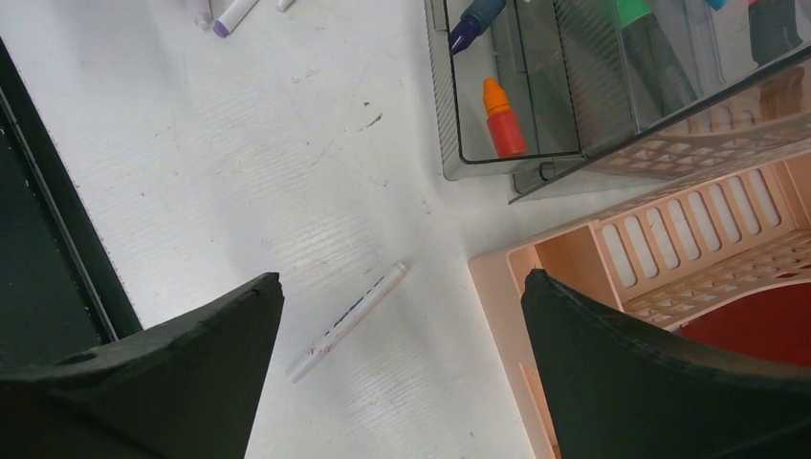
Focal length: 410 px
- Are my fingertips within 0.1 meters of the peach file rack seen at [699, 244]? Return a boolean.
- False
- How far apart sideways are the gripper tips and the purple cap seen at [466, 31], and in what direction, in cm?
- 4.4 centimeters to the right
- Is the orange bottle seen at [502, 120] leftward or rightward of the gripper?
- Right
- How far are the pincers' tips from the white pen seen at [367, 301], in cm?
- ~18.1 centimeters
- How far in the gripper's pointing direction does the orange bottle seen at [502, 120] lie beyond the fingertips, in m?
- ~0.160 meters
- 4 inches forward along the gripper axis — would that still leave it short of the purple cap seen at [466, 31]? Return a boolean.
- True
